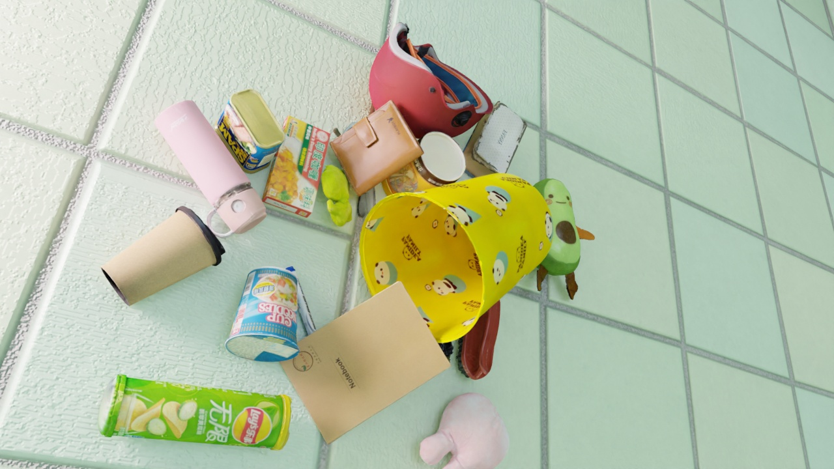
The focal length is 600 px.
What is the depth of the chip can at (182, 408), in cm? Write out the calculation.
Edge pixels: (101, 403), (291, 419)
Real span parallel to the image plane: about 23.5 cm
Span in pixels = sqrt((291 - 101)^2 + (419 - 403)^2) = 191 px
Distance = focal length * real span / span in pixels = 600 * 23.5 / 191 = 73.8 cm
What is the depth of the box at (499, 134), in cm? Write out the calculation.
Edge pixels: (506, 105), (473, 176)
Real span parallel to the image plane: about 15.6 cm
Span in pixels = sqrt((506 - 473)^2 + (176 - 105)^2) = 78 px
Distance = focal length * real span / span in pixels = 600 * 15.6 / 78 = 120.0 cm
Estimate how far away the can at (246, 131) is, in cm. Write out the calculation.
Edge pixels: (229, 98), (272, 160)
Real span parallel to the image plane: about 11.6 cm
Span in pixels = sqrt((272 - 229)^2 + (160 - 98)^2) = 75 px
Distance = focal length * real span / span in pixels = 600 * 11.6 / 75 = 92.8 cm
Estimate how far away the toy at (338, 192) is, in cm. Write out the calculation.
Edge pixels: (328, 164), (344, 225)
Real span parallel to the image plane: about 10.1 cm
Span in pixels = sqrt((344 - 328)^2 + (225 - 164)^2) = 63 px
Distance = focal length * real span / span in pixels = 600 * 10.1 / 63 = 96.2 cm
